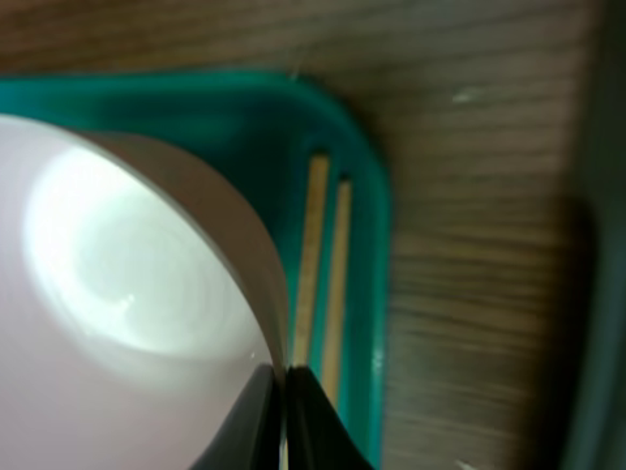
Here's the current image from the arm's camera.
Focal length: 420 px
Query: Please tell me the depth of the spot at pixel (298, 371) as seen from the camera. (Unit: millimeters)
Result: roughly 88 millimeters
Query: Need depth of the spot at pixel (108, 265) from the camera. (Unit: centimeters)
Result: roughly 13.6 centimeters
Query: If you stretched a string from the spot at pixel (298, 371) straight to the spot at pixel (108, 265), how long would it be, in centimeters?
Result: roughly 8.3 centimeters
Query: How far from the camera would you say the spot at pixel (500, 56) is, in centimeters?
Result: roughly 13.9 centimeters
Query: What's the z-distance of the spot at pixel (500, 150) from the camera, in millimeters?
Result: roughly 148 millimeters
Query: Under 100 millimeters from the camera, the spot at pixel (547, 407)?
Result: no
